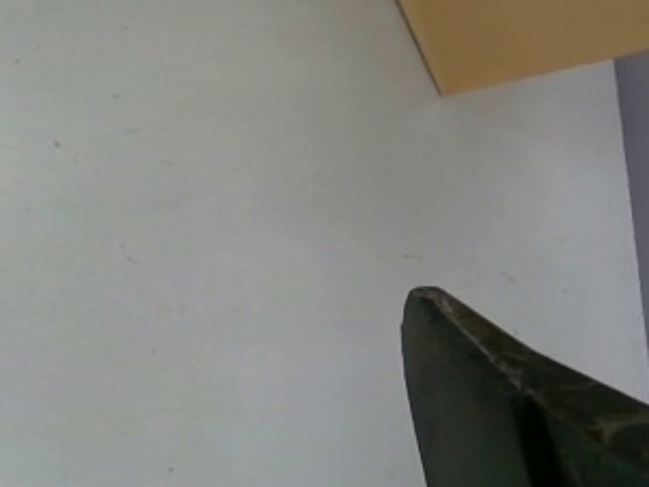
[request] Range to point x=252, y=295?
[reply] Close to 39 cm.
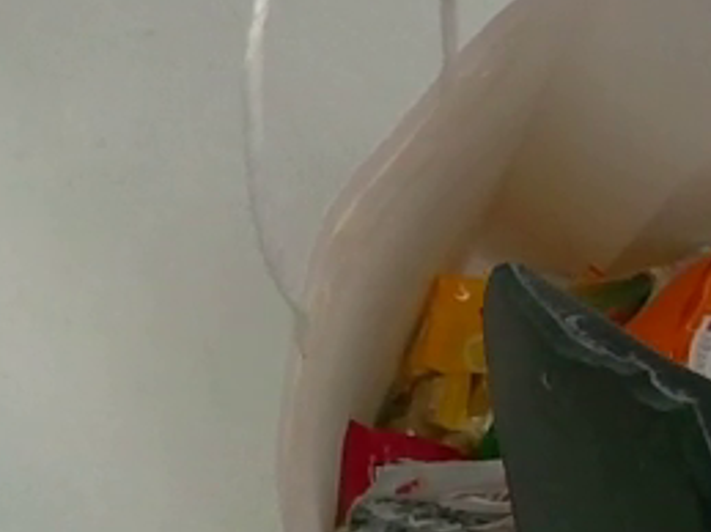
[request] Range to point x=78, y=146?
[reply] Close to 55 cm.
